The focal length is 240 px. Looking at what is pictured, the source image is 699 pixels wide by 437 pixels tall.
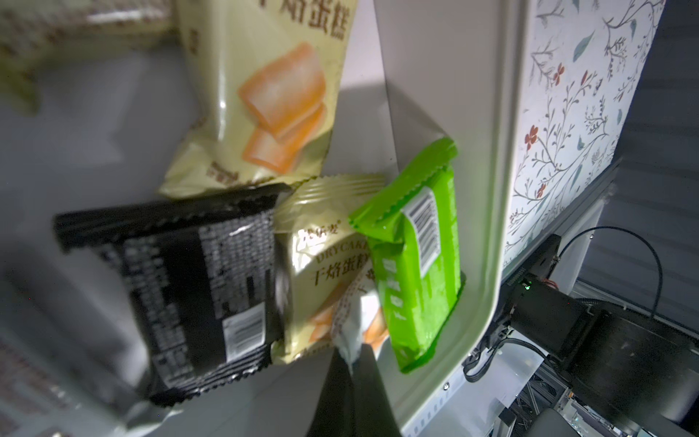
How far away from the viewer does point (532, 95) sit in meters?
0.180

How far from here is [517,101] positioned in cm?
7.0

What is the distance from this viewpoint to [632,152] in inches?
15.23

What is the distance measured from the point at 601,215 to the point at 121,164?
66.0 cm

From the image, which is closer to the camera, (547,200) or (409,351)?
(409,351)

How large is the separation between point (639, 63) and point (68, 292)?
1.649 feet

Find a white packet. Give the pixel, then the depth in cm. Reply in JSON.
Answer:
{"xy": [350, 325], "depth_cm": 9.0}

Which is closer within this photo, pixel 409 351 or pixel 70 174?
pixel 70 174

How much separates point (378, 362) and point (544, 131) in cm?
22.4

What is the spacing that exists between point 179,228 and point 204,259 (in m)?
0.011

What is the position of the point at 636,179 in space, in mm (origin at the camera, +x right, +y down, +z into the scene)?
(469, -59, 397)

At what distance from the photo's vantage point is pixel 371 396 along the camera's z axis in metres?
0.067

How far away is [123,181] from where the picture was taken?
0.227ft

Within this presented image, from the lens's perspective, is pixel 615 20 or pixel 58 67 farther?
pixel 615 20

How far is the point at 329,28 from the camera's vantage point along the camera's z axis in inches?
2.45

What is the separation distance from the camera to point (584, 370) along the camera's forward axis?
0.230 metres

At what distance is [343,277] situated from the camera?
0.351ft

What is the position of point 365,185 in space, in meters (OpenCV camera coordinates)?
(0.007, -0.013, 0.103)
